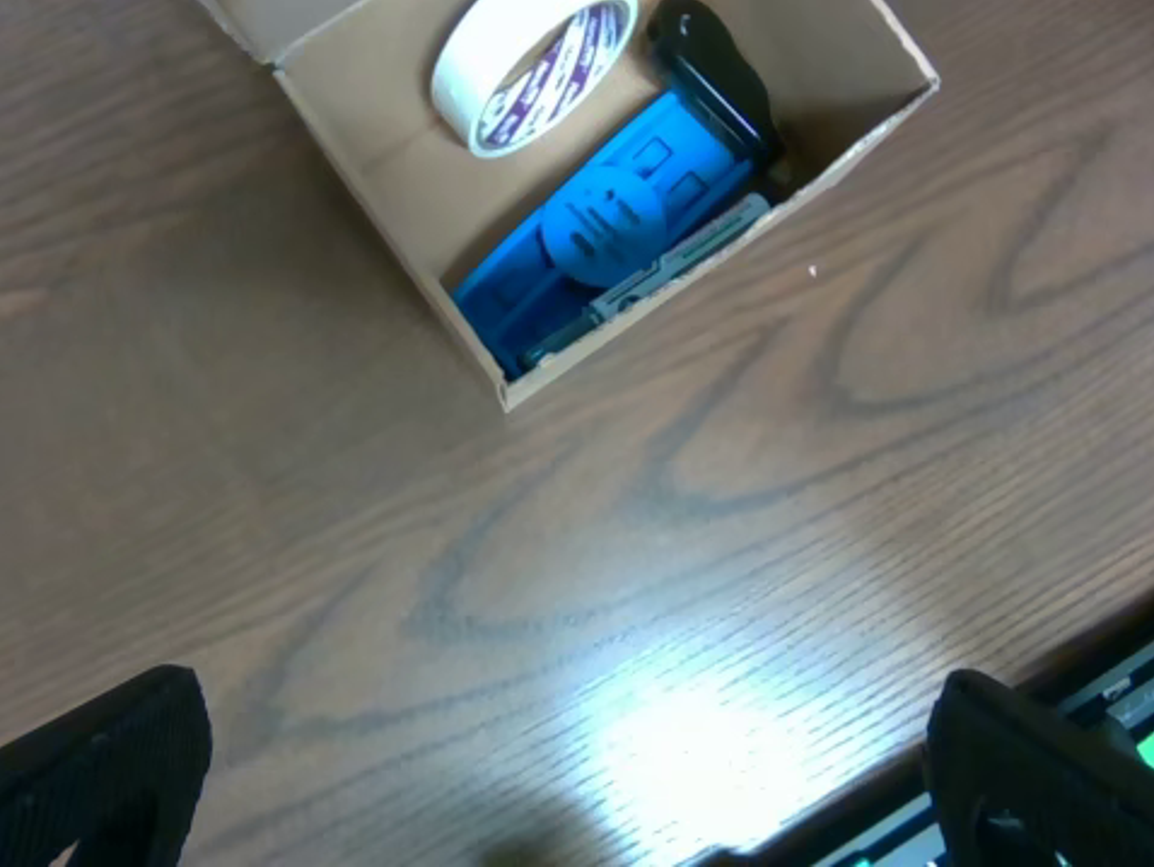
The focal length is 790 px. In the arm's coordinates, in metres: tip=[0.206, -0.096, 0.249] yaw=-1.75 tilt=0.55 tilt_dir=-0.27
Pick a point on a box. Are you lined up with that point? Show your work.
Box: pixel (348, 49)
Where the gripper would land: (529, 564)
Offset right in the image ~ -0.068 m
Offset up in the image ~ 0.188 m
Image right, in the arm's axes = (cos(yaw), sin(yaw)) = (cos(-1.75), sin(-1.75)) = (-0.178, -0.984)
Image up, in the arm's axes = (-sin(yaw), cos(yaw)) = (0.984, -0.178)
Move = offset right * image right + offset up * image up = -0.068 * (-0.178, -0.984) + 0.188 * (0.984, -0.178) = (0.197, 0.033) m
New position = tip + move = (0.206, -0.096) + (0.197, 0.033) = (0.403, -0.063) m
Distance to move = sqrt(0.197**2 + 0.033**2) = 0.200 m
Lined up (within 0.02 m)? 0.200 >= 0.02, so no
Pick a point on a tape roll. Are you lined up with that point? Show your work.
Tape roll: pixel (503, 54)
Where the gripper would land: (529, 564)
Offset right in the image ~ -0.012 m
Offset up in the image ~ 0.183 m
Image right, in the arm's axes = (cos(yaw), sin(yaw)) = (cos(-1.75), sin(-1.75)) = (-0.178, -0.984)
Image up, in the arm's axes = (-sin(yaw), cos(yaw)) = (0.984, -0.178)
Move = offset right * image right + offset up * image up = -0.012 * (-0.178, -0.984) + 0.183 * (0.984, -0.178) = (0.182, -0.021) m
New position = tip + move = (0.206, -0.096) + (0.182, -0.021) = (0.388, -0.117) m
Distance to move = sqrt(0.182**2 + (-0.021)**2) = 0.183 m
Lined up (within 0.02 m)? 0.183 >= 0.02, so no
